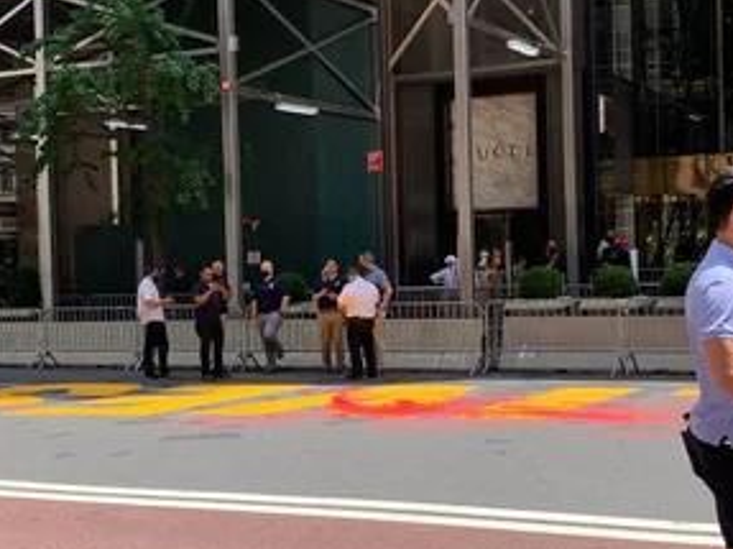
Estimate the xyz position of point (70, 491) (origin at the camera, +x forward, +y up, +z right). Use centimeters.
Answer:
(924, -169, -230)

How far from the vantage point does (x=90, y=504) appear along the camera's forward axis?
8708 millimetres

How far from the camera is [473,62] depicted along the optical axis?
27352mm

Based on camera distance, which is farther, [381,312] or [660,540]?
[381,312]

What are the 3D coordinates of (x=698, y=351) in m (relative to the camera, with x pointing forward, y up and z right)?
(3.81, -0.25, 1.09)

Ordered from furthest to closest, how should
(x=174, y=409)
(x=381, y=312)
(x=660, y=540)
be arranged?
(x=381, y=312) → (x=174, y=409) → (x=660, y=540)

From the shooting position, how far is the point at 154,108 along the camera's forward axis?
21.8 m

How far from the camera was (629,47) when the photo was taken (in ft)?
87.3

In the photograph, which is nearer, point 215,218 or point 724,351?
point 724,351

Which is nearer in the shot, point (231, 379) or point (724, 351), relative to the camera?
point (724, 351)

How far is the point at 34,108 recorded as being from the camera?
21.8 metres

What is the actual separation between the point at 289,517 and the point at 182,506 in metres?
0.95

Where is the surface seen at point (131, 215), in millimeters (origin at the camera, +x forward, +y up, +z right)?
(23775, 1187, -4719)

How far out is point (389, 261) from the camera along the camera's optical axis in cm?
2523

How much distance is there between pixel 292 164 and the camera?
85.5 ft

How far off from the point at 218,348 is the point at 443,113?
11.9m

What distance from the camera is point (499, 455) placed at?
32.9 feet

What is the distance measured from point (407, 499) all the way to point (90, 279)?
22.6 m

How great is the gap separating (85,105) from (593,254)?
1120 cm

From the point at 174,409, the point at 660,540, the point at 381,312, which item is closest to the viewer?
the point at 660,540

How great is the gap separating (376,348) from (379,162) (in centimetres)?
630

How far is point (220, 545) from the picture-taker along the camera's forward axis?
23.8 ft

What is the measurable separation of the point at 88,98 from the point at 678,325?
37.1 ft
